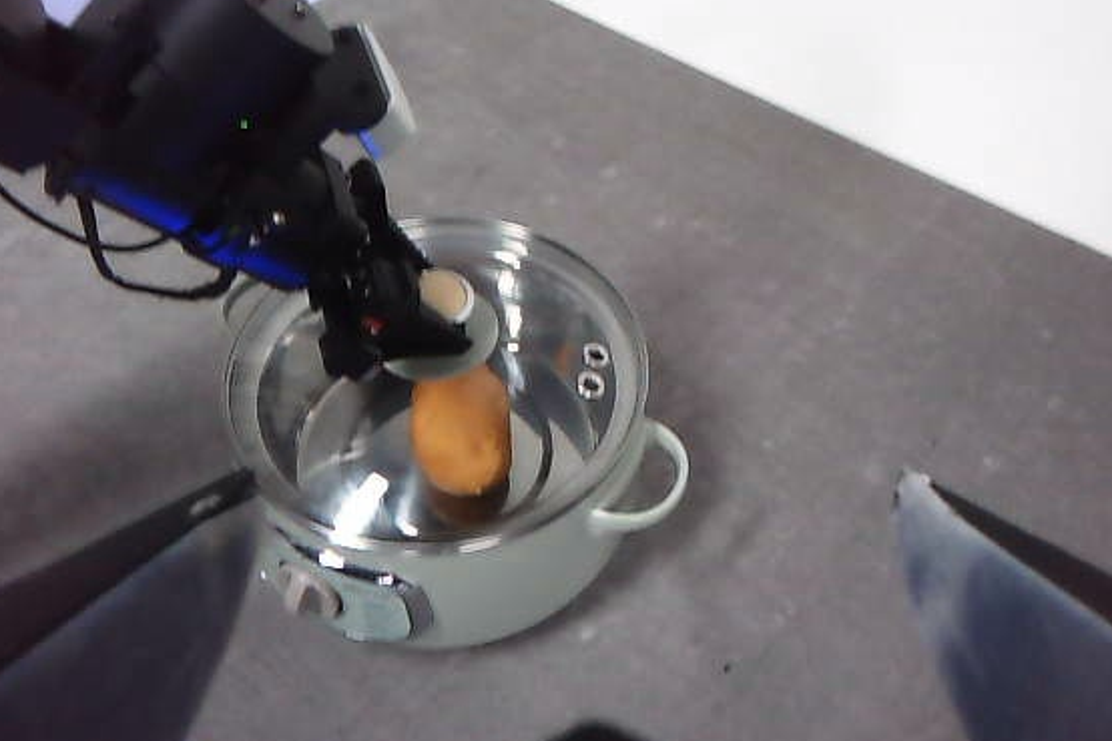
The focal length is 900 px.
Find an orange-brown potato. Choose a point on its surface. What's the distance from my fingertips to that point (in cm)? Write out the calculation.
Where the fingertips would meet: at (581, 493), depth ≈ 13.4 cm
Orange-brown potato: at (460, 432), depth ≈ 53.1 cm
Ahead = object depth - fingertip depth = 53.1 - 13.4 = 39.7 cm
Right of the fingertips ≈ -7.1 cm
Down from the fingertips ≈ 4.1 cm
Straight-line distance = √(ahead² + right² + down²) = √(39.7² + (-7.1)² + 4.1²) = 40.5 cm
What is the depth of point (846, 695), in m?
0.542
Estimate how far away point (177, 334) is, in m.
0.698
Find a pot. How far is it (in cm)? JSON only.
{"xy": [372, 553], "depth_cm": 44.6}
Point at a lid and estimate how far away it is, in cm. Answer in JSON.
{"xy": [322, 440], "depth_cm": 58.9}
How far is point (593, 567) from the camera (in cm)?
53.5
